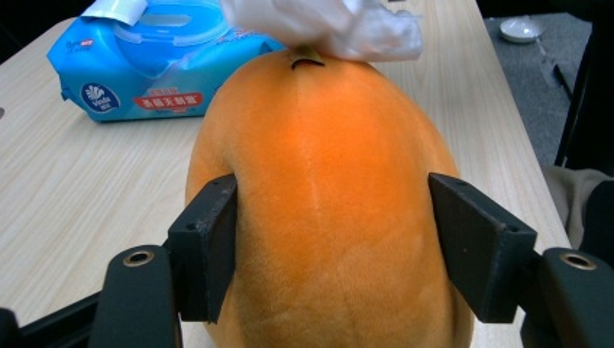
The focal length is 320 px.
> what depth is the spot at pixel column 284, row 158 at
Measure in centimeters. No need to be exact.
8 cm.
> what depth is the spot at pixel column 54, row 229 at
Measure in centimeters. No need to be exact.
22 cm.
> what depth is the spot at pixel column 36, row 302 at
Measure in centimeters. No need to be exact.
19 cm.
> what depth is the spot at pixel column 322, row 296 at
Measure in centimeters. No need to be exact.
7 cm.
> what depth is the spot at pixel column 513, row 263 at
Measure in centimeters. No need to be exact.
6 cm.
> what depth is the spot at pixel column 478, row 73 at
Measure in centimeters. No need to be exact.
27 cm.
